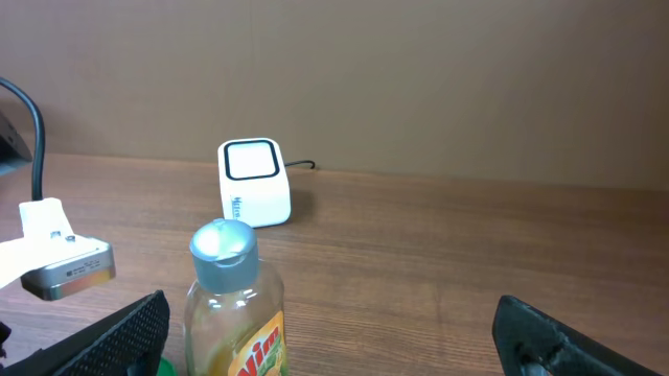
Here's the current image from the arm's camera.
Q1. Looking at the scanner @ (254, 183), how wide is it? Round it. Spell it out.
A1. nine centimetres

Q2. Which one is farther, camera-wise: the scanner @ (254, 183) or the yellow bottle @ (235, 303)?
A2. the scanner

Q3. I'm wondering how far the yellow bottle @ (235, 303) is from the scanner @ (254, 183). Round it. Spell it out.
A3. thirty centimetres

